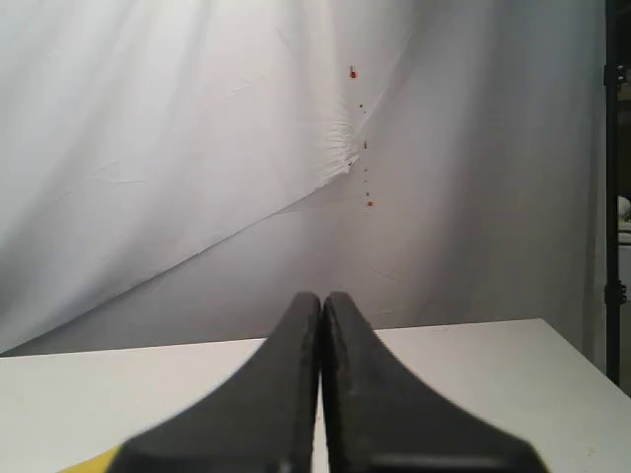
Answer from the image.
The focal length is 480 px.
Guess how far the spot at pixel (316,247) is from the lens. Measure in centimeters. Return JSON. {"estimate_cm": 90.3}
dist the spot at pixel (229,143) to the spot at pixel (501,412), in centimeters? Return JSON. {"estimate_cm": 58.8}
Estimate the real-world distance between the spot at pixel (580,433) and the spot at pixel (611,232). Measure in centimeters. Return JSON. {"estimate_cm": 53.2}
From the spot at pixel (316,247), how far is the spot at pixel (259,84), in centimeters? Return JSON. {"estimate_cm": 30.9}
